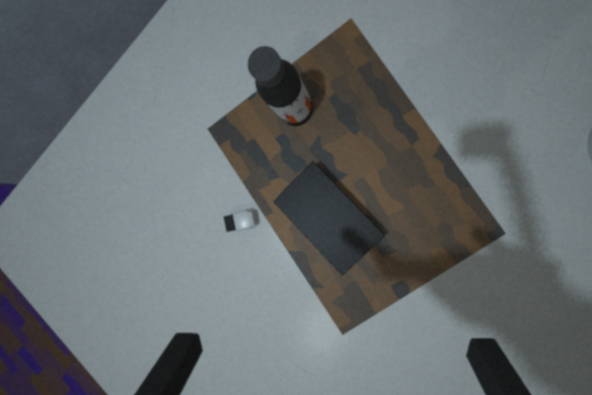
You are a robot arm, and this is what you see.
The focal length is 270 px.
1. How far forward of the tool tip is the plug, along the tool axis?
22.7 cm
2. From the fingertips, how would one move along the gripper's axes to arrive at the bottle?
left by 5.1 cm, up by 10.0 cm, forward by 19.6 cm
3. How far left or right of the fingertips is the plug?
left by 11.8 cm
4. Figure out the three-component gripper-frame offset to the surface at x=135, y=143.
left by 27.9 cm, up by 3.0 cm, forward by 29.8 cm
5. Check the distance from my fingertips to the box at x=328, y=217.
21.6 cm
